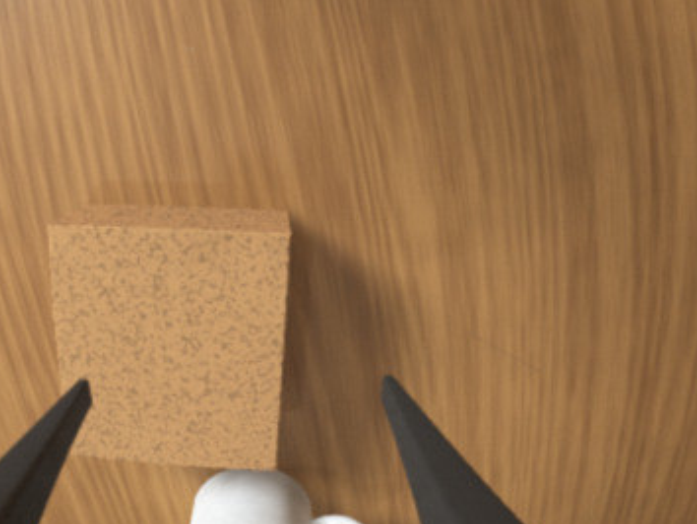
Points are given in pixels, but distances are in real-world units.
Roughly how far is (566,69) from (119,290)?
0.856ft

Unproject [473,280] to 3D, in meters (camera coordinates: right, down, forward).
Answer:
(0.071, 0.010, 0.305)

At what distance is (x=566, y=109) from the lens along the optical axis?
0.941 feet

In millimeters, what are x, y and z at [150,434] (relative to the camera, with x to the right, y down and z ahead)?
(-94, 84, 241)

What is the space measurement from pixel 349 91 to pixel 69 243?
0.505 feet

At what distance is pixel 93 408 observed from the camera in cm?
23.4

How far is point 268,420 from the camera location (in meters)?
0.248

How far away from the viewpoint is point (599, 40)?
0.279m

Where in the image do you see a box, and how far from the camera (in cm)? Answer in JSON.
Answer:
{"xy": [174, 331], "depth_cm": 22.9}

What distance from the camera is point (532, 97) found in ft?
0.926

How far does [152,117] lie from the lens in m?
0.256

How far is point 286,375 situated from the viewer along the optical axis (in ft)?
0.998

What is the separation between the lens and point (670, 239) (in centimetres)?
32.0
